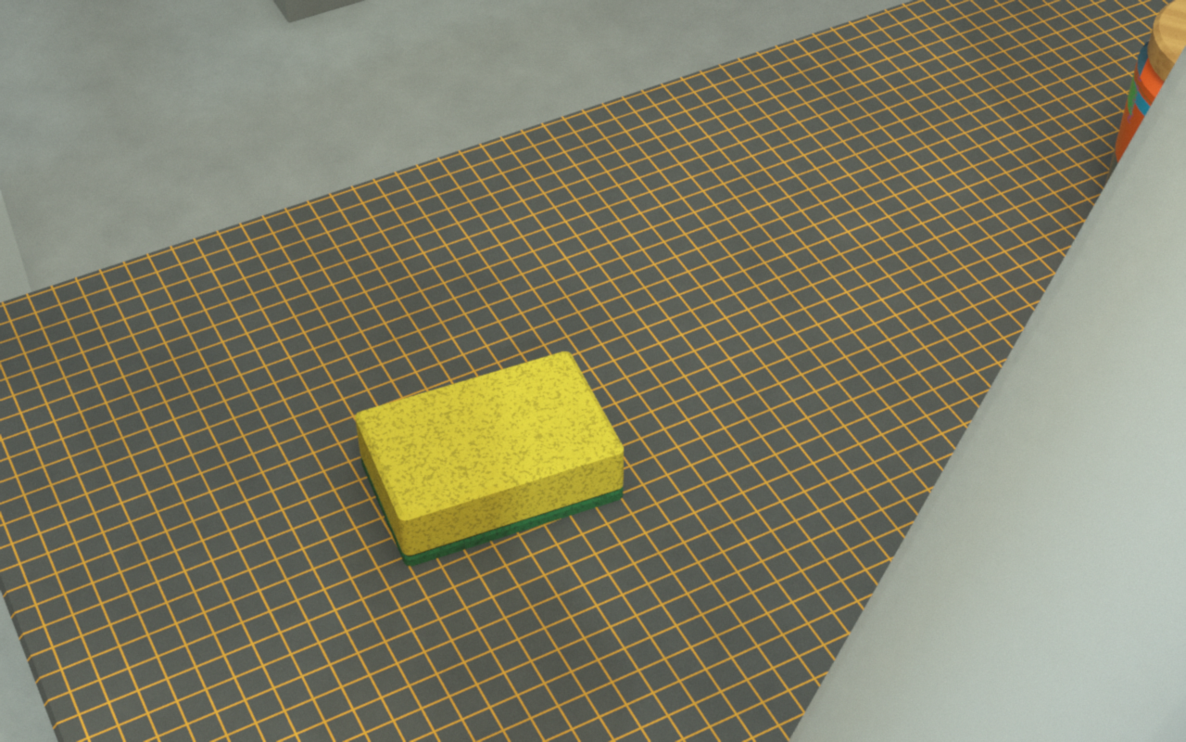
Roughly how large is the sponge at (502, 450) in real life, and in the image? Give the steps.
Actual span ≈ 9.6 cm
Opposite edges: (373, 492), (606, 418)
Apparent span = √((606 − 373)² + (492 − 418)²) = 244 px
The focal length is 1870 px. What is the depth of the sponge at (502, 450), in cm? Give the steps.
Depth = focal length × actual span / apparent span = 1870 × 9.6 / 244 = 73.6 cm
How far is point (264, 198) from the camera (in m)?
1.957
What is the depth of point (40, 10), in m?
2.188
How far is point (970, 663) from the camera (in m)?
0.262
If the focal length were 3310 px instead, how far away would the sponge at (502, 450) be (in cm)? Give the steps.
Depth = focal length × actual span / apparent span = 3310 × 9.6 / 244 = 130.2 cm
